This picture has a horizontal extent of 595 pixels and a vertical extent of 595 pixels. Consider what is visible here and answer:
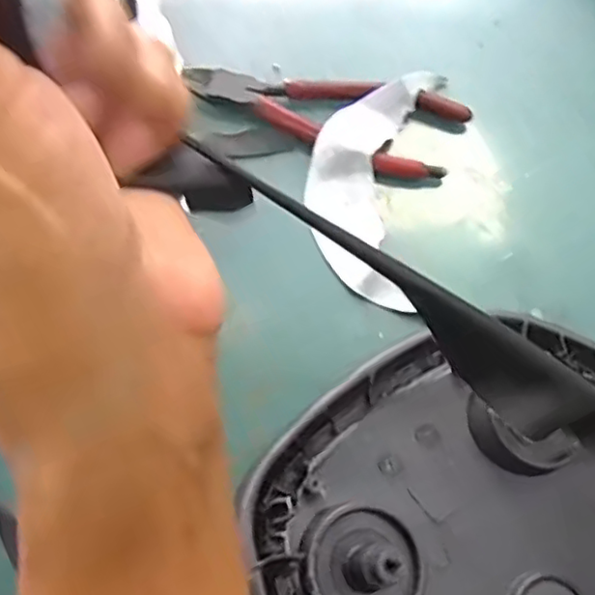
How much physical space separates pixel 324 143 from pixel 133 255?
0.788 feet

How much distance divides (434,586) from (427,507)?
26 millimetres

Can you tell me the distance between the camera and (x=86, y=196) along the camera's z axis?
0.105 meters

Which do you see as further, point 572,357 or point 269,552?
point 572,357

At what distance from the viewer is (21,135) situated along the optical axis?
9.9cm

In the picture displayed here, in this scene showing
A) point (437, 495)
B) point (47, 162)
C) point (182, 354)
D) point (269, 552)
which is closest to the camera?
point (47, 162)

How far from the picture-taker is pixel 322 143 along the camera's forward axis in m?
0.338

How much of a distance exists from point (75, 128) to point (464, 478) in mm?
195

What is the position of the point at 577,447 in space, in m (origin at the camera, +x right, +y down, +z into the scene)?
(0.107, 0.057, 0.243)

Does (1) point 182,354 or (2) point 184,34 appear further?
(2) point 184,34

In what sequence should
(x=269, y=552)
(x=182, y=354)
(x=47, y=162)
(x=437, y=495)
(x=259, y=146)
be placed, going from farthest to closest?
(x=259, y=146) > (x=437, y=495) > (x=269, y=552) > (x=182, y=354) > (x=47, y=162)

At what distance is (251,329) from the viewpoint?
1.004ft

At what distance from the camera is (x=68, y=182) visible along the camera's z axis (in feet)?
0.338

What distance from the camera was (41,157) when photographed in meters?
0.100

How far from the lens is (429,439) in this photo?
248 millimetres

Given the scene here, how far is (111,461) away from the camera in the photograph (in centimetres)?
11.7

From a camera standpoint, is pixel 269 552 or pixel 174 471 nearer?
pixel 174 471

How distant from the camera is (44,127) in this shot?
102 millimetres

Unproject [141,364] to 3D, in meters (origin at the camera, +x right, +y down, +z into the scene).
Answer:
(-0.029, 0.012, 0.118)

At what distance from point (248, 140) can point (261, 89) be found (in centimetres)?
3.1

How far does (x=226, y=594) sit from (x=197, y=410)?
0.178ft

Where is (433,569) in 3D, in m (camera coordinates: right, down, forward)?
(0.048, 0.096, 0.224)

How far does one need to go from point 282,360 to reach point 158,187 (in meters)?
0.171
